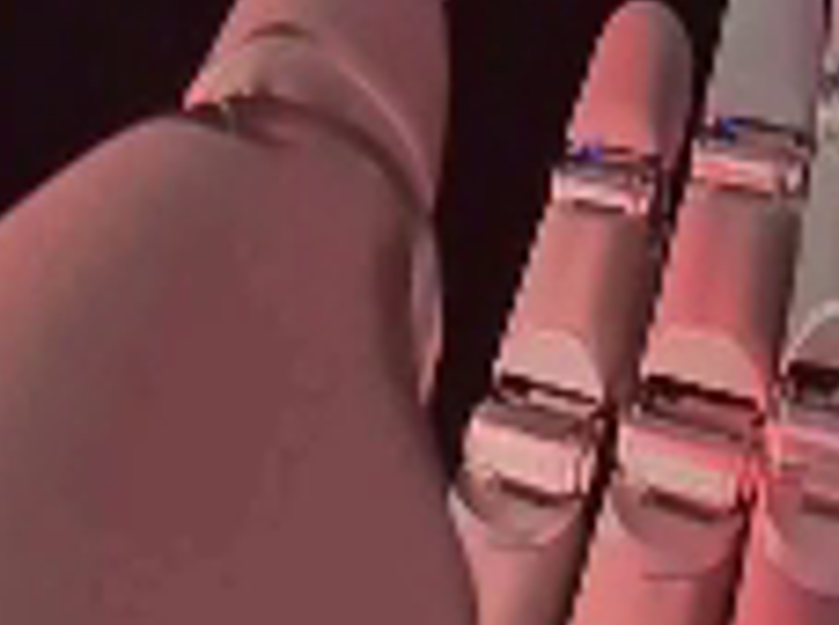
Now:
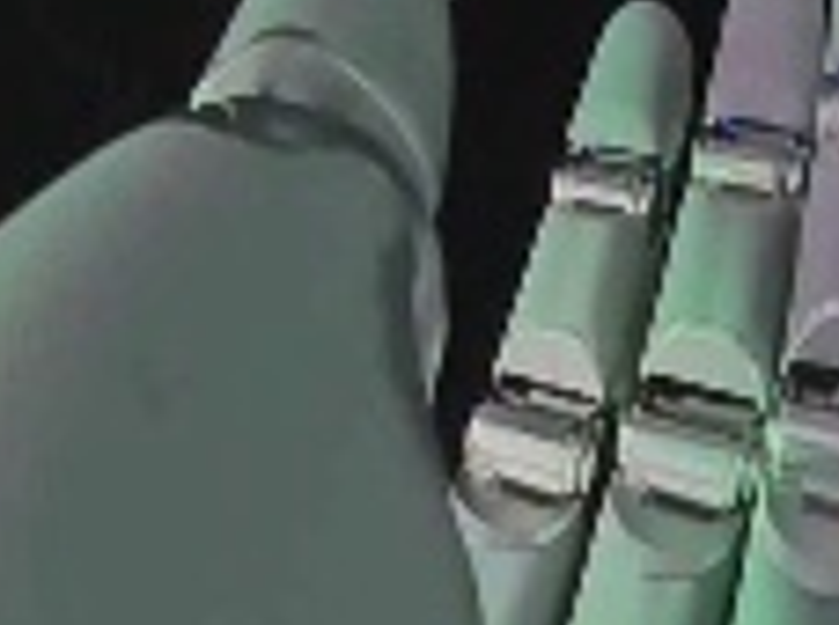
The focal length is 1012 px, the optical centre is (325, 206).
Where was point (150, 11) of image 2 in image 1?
out of view
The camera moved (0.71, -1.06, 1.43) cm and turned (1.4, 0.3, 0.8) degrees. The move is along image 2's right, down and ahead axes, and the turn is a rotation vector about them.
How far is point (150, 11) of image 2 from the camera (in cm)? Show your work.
Same point in image 1: out of view, so can't triangulate
Depth ≈ 60.9 cm
